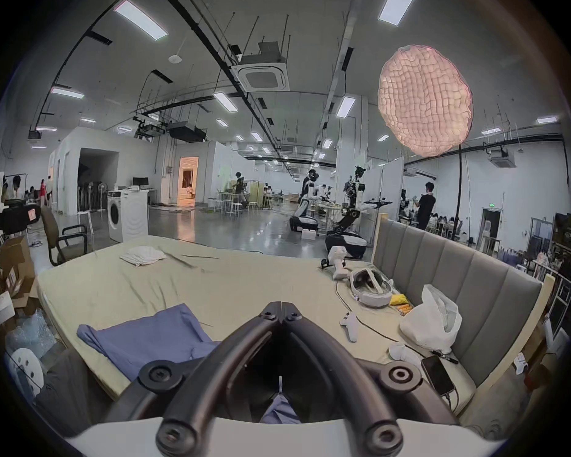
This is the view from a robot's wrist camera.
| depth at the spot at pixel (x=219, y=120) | 22 ft. |
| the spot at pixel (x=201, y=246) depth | 4 ft. |
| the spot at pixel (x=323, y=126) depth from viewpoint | 22 ft. |
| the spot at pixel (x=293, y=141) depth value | 26 ft. |
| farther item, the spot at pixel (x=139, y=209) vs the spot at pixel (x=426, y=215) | The spot at pixel (x=426, y=215). |
